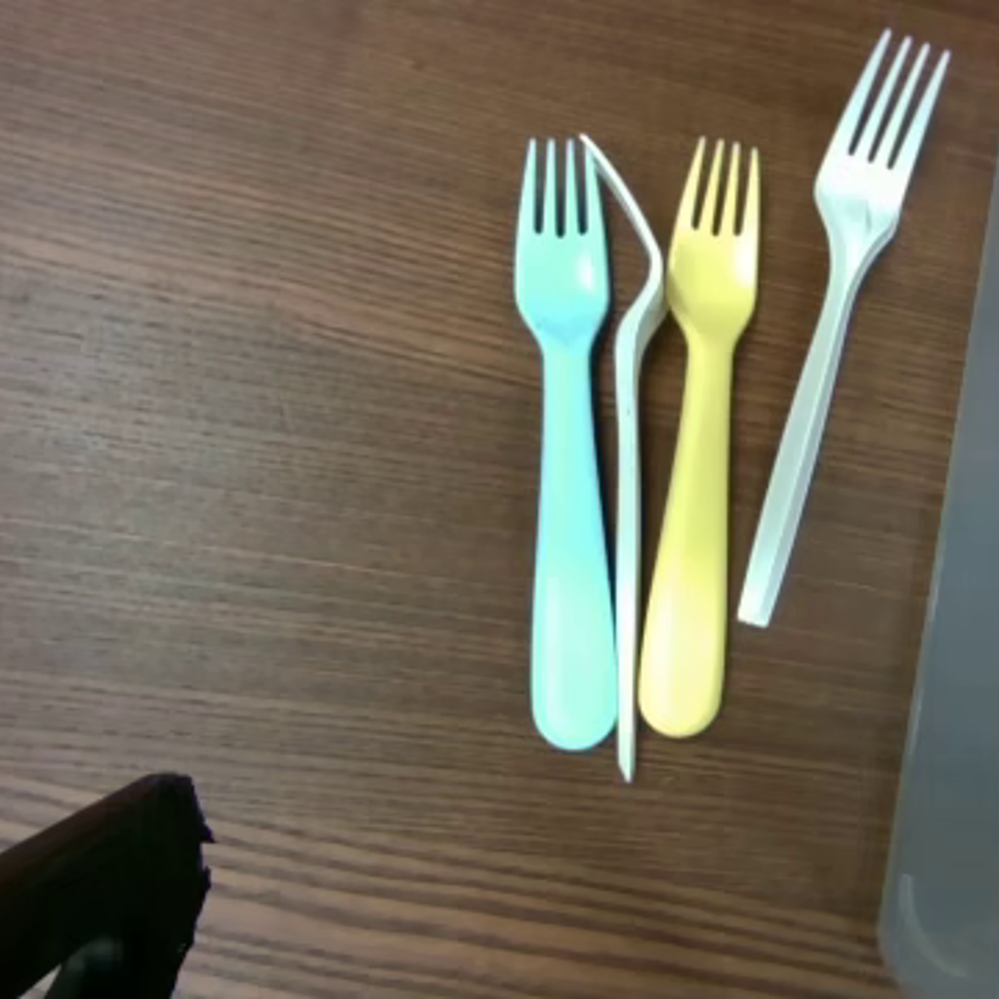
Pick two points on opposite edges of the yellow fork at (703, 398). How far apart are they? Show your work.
True span: about 16.5 cm
Edge pixels: (680, 737), (721, 142)
Span in pixels = sqrt((721 - 680)^2 + (737 - 142)^2) = 596 px
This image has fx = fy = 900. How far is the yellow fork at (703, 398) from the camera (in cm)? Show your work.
Distance from the camera = focal length * true span / span in pixels = 900 * 16.5 / 596 = 24.9 cm
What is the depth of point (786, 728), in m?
0.24
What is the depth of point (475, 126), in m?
0.25
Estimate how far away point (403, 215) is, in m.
0.24
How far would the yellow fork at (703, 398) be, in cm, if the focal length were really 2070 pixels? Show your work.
Distance from the camera = focal length * true span / span in pixels = 2070 * 16.5 / 596 = 57.3 cm
